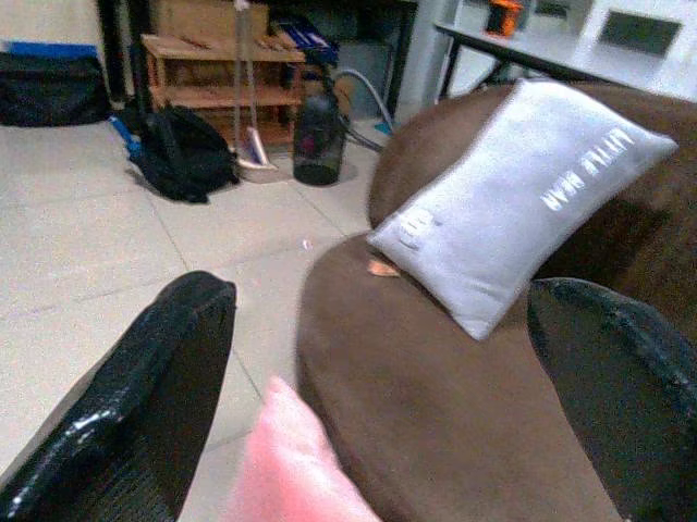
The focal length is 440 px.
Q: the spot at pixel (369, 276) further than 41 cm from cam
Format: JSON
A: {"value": true}
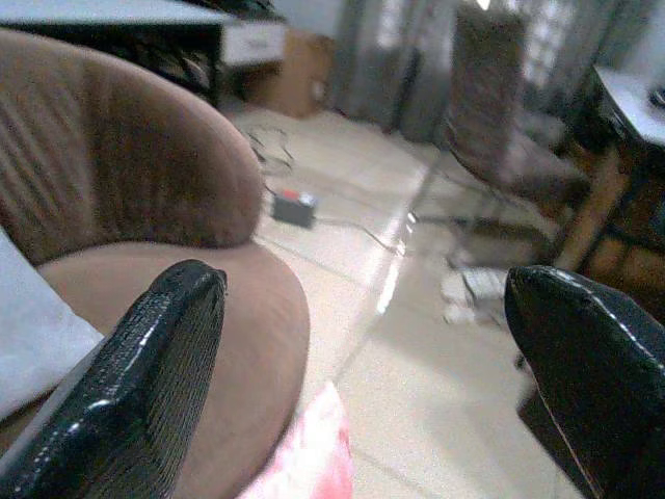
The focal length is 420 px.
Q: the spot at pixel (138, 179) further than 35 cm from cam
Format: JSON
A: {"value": true}
